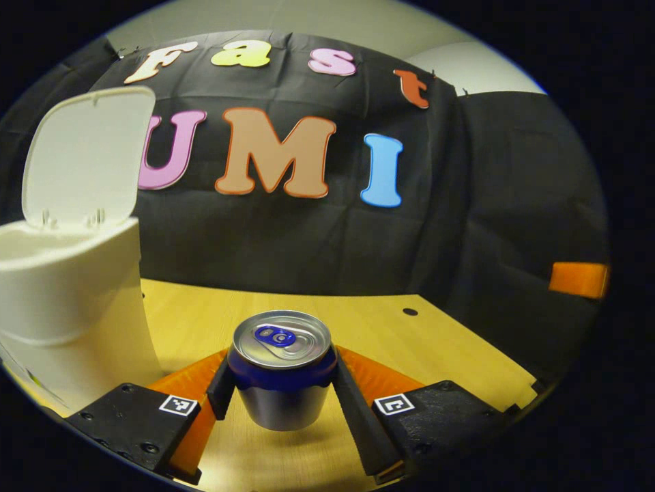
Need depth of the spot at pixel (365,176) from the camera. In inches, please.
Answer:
Its depth is about 25.2 in.
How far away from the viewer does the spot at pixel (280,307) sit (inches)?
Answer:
It's about 21.6 in away.
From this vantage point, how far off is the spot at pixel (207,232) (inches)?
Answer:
21.6 in or so.
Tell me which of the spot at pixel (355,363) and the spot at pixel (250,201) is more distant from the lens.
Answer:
The spot at pixel (250,201) is the farther one.
